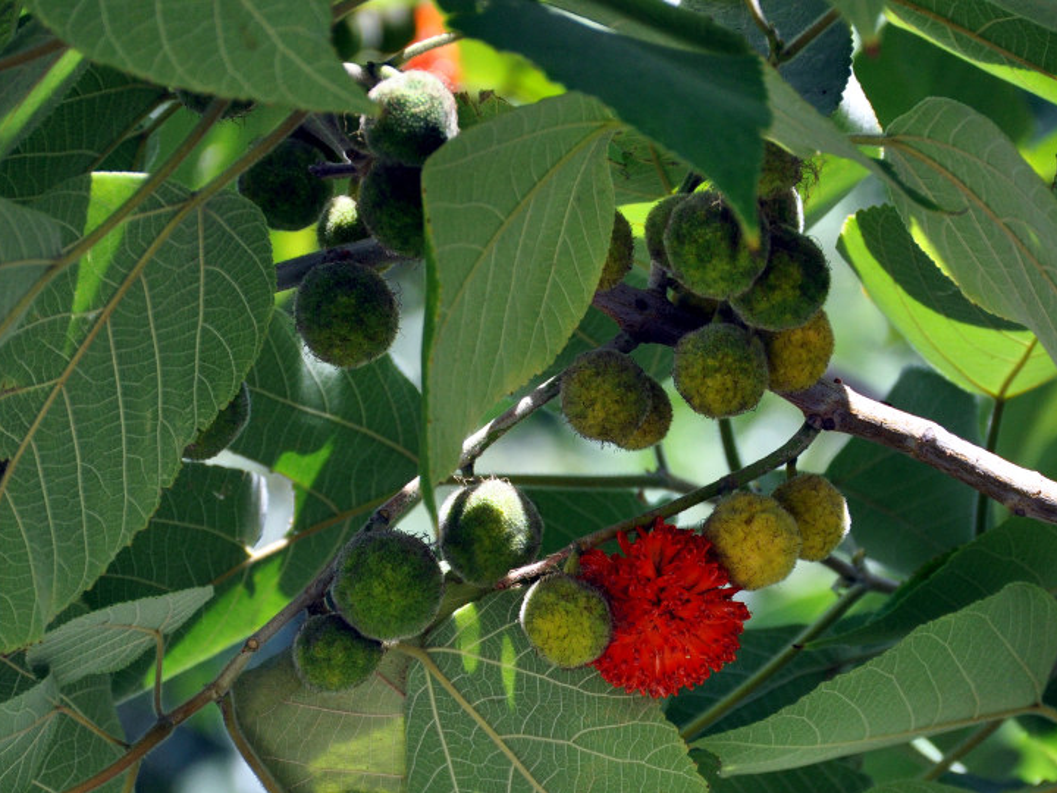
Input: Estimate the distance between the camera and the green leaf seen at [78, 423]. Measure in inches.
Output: 14.6
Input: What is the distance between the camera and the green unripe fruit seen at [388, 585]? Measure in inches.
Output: 14.6
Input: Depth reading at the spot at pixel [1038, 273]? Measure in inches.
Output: 14.4
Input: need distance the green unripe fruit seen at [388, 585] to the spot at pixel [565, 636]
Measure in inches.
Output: 1.3
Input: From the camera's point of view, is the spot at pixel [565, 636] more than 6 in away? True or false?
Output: True.
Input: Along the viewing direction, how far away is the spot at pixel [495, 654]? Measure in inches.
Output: 15.4
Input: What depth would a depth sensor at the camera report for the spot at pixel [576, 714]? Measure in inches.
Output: 15.3
